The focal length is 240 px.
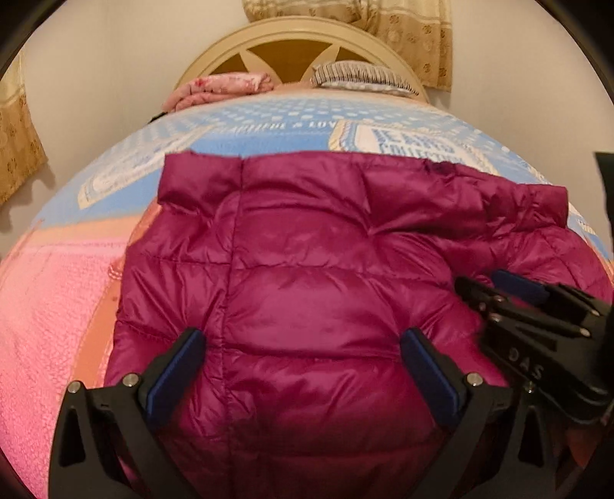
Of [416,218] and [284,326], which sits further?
[416,218]

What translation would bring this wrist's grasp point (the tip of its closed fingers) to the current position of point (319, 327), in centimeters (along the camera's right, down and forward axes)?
(1.0, -0.4, -2.5)

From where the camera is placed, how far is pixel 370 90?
92.7cm

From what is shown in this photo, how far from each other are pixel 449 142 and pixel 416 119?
0.18 m

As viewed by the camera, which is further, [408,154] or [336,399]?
[408,154]

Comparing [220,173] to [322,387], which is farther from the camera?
[220,173]

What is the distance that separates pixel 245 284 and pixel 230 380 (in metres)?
0.05

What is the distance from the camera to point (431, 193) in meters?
0.13

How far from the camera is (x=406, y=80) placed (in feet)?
3.36

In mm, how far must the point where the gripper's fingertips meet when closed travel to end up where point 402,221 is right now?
90

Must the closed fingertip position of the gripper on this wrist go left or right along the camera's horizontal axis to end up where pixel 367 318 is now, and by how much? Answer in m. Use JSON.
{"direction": "right", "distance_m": 0.033}

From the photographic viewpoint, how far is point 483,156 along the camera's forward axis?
0.37 metres

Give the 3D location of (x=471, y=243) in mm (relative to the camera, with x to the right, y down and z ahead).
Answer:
(123, -12, 134)

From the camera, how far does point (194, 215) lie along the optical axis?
5.82 inches

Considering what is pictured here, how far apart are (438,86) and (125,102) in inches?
89.72

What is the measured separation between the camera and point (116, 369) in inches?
3.40

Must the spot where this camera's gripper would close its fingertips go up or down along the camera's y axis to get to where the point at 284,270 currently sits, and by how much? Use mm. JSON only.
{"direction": "up", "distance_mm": 30}

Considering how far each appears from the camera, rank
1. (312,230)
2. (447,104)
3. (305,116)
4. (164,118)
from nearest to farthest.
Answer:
(312,230) < (305,116) < (164,118) < (447,104)

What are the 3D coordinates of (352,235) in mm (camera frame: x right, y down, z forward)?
(32, -15, 136)

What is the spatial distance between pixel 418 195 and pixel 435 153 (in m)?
0.32

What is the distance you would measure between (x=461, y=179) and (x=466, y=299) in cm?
8.8

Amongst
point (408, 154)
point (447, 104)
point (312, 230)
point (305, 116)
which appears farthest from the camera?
point (447, 104)

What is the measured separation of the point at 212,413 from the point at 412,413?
0.09 m

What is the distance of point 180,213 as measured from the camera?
149 mm

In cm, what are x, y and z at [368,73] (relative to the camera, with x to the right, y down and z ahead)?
(37.2, -99.3, 91.8)

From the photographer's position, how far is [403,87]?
0.91 m

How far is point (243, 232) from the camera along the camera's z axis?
5.35 inches
